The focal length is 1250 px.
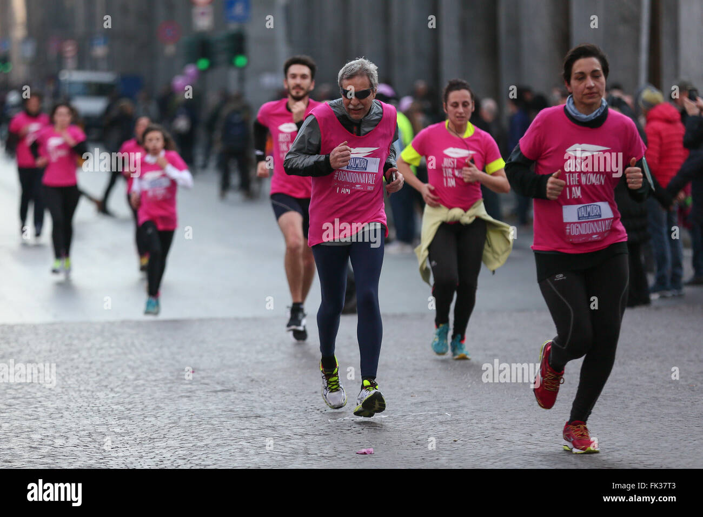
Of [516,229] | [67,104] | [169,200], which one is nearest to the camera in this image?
[169,200]

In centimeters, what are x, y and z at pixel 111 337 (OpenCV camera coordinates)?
(-181, 59, 941)

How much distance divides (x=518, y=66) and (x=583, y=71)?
1652cm

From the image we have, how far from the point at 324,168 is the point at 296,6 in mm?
29287

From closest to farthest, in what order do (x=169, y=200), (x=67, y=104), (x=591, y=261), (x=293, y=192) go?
(x=591, y=261)
(x=293, y=192)
(x=169, y=200)
(x=67, y=104)

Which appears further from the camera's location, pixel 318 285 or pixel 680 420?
pixel 318 285

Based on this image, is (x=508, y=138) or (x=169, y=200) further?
(x=508, y=138)

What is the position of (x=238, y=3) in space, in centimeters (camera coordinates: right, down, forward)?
(-211, -477, 2334)

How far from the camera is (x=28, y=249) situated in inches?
612

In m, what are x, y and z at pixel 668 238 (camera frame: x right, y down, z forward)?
(2.87, -0.18, 11.32)

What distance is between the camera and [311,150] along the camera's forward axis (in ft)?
21.4

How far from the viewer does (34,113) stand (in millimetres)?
16266

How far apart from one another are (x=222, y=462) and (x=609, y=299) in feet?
6.17

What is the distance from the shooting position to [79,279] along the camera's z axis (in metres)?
12.8

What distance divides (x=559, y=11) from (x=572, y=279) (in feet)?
50.2

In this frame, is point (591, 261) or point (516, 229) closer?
point (591, 261)

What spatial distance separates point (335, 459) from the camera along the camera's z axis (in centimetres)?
556

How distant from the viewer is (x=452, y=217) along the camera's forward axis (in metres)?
8.20

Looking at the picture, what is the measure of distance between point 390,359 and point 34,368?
2.33 meters

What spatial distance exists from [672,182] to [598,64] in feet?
17.8

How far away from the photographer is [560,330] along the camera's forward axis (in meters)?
5.65

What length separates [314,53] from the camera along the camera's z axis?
33.8 metres

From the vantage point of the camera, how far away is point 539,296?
11461 millimetres
